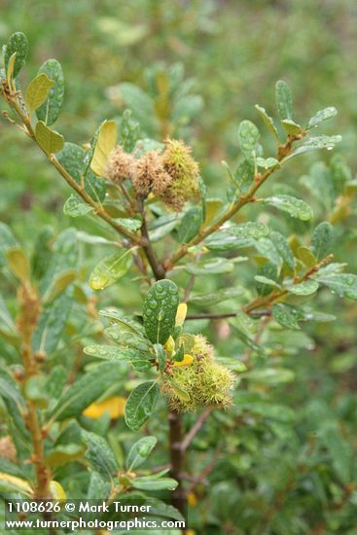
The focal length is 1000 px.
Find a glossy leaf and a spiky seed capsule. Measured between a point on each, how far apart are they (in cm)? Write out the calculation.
Glossy leaf: at (160, 310), depth ≈ 46.9 cm
Spiky seed capsule: at (199, 381), depth ≈ 47.5 cm
Gap in the image plane ≈ 3.9 cm
Depth gap = 47.5 - 46.9 = 0.6 cm
Distance = √(gap in the image plane² + depth gap²) = √(3.9² + 0.6²) = 3.9 cm
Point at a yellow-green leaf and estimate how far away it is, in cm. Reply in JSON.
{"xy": [104, 146], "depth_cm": 51.6}
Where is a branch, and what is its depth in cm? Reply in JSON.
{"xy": [71, 180], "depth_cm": 49.2}
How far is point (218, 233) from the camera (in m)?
0.53
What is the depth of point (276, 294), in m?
0.55
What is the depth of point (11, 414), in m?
0.53
